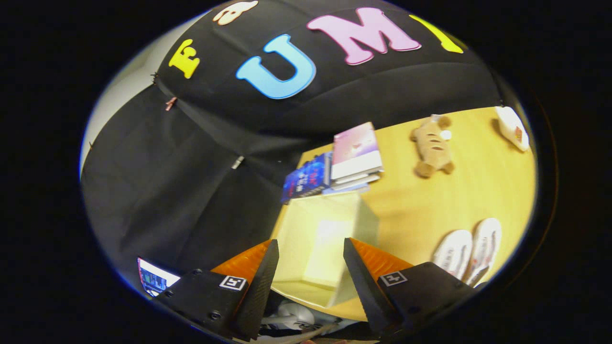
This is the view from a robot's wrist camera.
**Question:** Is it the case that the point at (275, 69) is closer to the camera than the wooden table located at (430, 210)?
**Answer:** no

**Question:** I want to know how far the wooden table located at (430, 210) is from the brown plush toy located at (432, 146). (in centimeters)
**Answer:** 20.6 centimeters

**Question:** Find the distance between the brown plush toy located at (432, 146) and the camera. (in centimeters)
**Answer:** 33.9 centimeters

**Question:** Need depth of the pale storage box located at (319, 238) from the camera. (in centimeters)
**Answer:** 46.8 centimeters

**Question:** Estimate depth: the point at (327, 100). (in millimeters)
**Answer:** 609 millimeters

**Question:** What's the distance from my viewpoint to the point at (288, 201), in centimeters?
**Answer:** 68.1 centimeters

